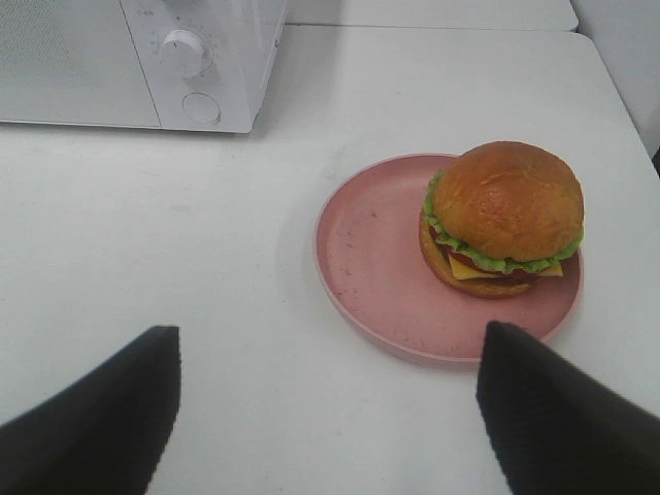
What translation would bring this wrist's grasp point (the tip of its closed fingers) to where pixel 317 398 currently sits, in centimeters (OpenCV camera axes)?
(-0.9, 8.8, 24.2)

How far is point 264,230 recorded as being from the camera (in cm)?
46.1

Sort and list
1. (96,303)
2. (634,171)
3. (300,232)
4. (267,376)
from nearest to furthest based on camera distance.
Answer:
(267,376), (96,303), (300,232), (634,171)

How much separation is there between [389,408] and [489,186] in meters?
0.17

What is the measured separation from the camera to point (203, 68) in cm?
46.5

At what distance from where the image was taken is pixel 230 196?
0.49m

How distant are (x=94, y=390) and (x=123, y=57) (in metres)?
0.45

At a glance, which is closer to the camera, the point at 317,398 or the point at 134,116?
the point at 317,398

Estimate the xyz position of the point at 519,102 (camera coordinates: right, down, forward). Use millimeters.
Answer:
(210, -140, 577)

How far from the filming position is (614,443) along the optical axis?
0.07 metres

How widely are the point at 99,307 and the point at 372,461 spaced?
0.24 metres

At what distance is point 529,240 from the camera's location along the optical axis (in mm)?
346

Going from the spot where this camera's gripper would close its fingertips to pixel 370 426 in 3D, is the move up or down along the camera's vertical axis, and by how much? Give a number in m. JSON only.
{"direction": "down", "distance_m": 0.103}

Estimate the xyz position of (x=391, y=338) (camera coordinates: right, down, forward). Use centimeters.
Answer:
(4.5, 8.2, 38.4)

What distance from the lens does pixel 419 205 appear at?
1.541ft

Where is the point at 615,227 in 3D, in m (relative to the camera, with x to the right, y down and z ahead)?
(0.252, -0.001, 0.461)

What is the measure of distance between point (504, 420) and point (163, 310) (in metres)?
0.35

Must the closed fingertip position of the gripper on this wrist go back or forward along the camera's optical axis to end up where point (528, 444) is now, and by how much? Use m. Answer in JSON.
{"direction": "back", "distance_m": 0.023}

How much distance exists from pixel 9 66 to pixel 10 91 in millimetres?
30

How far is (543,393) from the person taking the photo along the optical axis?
0.09 metres

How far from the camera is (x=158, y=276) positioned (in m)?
0.43

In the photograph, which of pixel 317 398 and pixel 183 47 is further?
pixel 183 47

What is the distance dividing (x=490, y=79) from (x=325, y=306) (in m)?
0.36

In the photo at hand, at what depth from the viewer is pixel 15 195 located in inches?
19.47

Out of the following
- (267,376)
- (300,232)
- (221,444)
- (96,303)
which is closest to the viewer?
(221,444)

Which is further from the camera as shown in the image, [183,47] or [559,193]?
[183,47]

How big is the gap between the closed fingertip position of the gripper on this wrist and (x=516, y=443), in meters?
0.04
